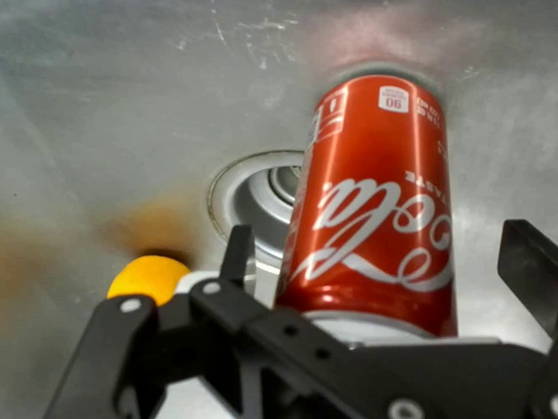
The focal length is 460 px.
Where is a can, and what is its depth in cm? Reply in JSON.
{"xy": [375, 205], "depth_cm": 13.9}
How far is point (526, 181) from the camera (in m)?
0.212
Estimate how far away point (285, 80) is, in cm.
19.3
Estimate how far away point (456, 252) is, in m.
0.259
